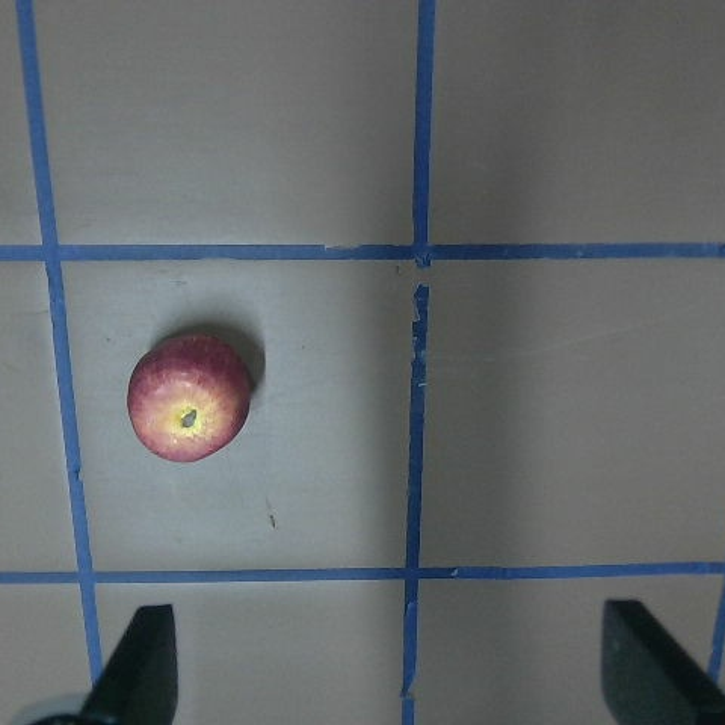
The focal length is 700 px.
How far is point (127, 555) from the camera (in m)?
0.514
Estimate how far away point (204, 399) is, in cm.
41.4
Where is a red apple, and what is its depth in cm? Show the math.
Position in the image: (191, 385)
Opposite edges: (136, 432), (242, 361)
Size in pixels = sqrt((242 - 136)^2 + (432 - 361)^2) = 128 px
True size: about 7.7 cm
Depth = focal length * true size / size in pixels = 700 * 7.7 / 128 = 42.1 cm
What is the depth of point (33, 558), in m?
0.512
